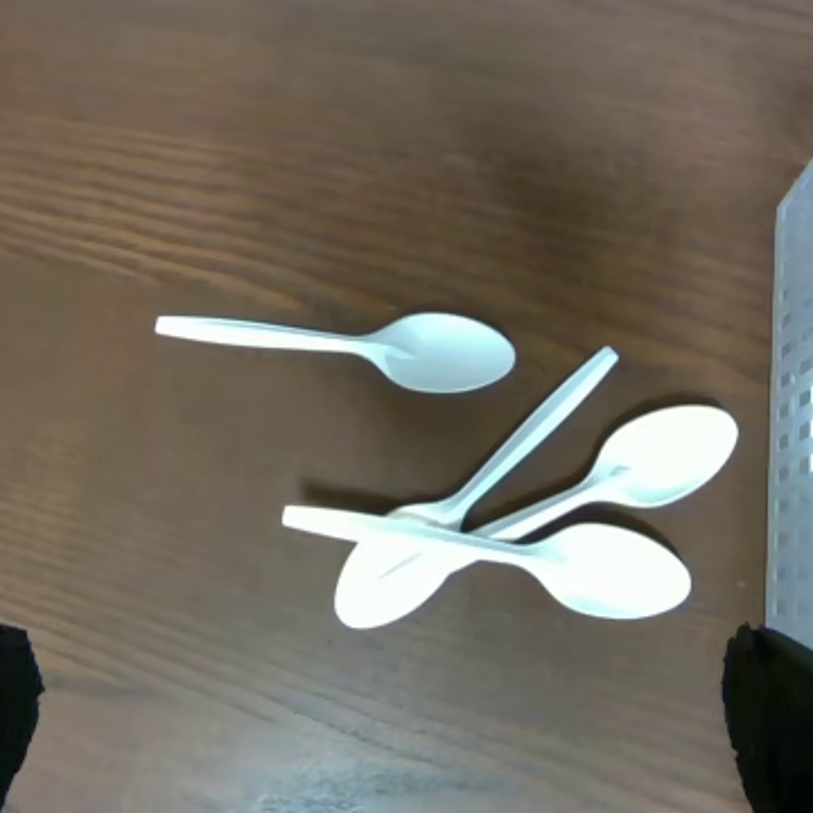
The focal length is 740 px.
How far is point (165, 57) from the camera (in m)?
0.388
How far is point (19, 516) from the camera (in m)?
0.335
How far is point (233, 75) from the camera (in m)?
0.382
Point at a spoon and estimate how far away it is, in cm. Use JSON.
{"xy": [615, 577], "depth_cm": 30.5}
